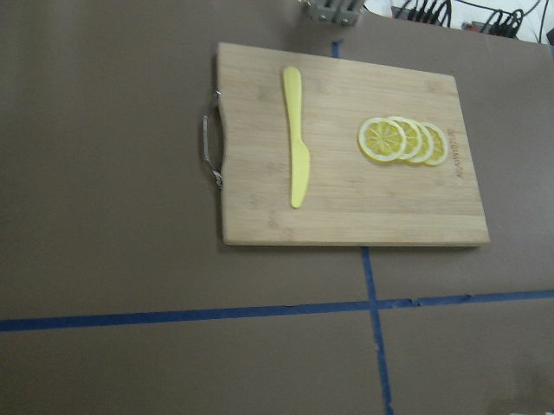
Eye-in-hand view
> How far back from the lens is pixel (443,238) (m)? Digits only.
0.491
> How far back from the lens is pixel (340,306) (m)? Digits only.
0.446
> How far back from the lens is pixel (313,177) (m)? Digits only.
0.466
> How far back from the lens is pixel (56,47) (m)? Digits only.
0.440
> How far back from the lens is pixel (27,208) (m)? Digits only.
0.388
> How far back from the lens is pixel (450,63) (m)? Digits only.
0.597
